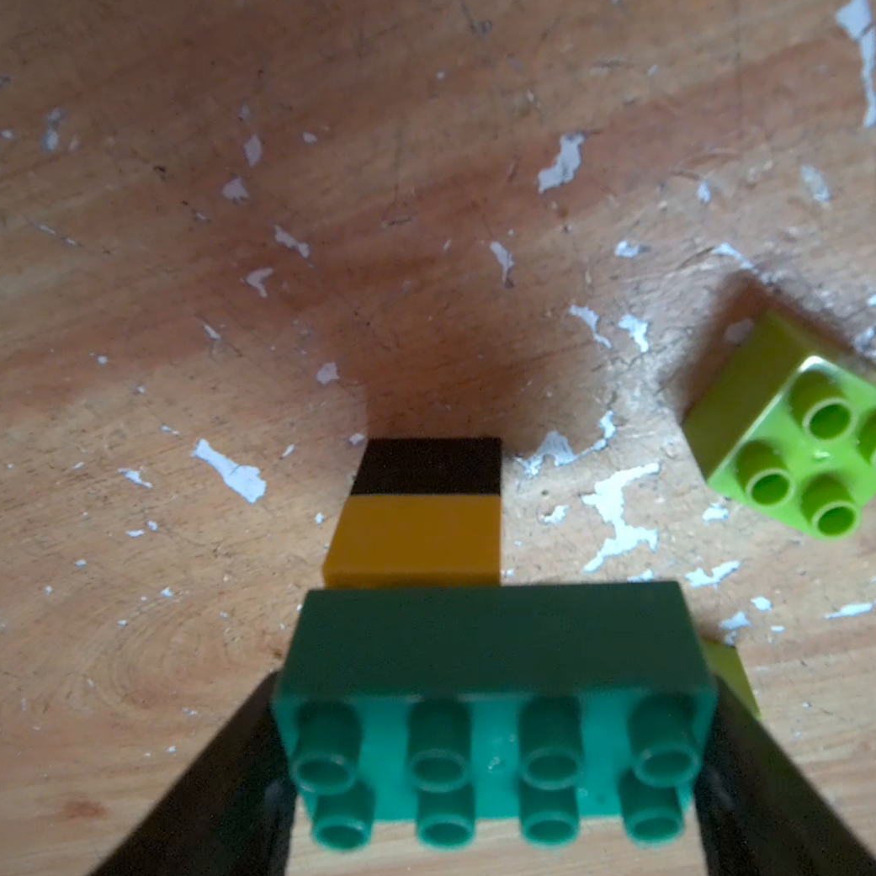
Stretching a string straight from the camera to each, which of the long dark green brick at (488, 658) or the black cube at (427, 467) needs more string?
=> The black cube
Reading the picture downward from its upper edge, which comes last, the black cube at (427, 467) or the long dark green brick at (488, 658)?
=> The long dark green brick
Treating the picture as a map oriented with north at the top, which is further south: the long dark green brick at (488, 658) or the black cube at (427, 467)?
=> The long dark green brick
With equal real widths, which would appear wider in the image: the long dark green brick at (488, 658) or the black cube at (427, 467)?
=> The long dark green brick
